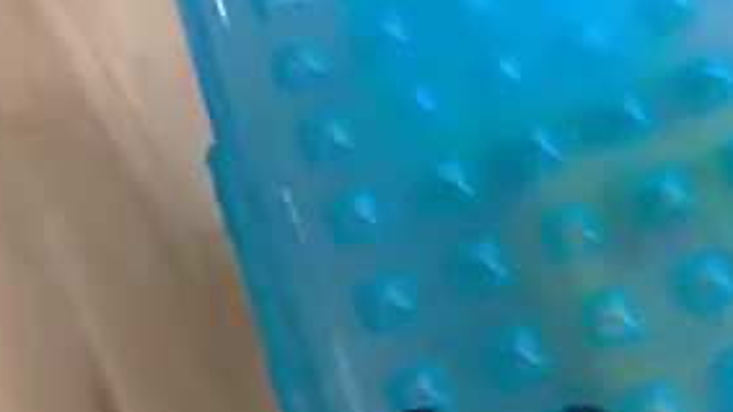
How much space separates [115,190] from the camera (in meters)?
0.243

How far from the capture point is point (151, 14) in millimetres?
264

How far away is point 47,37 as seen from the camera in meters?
0.270

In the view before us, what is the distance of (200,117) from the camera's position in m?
0.246

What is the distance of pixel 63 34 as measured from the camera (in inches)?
10.59

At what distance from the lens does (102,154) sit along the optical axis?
249mm

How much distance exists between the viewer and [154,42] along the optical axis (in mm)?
260

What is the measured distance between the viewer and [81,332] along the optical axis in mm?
228

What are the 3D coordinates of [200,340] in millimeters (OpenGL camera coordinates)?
(-42, -35, -220)

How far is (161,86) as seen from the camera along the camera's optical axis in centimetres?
25.3
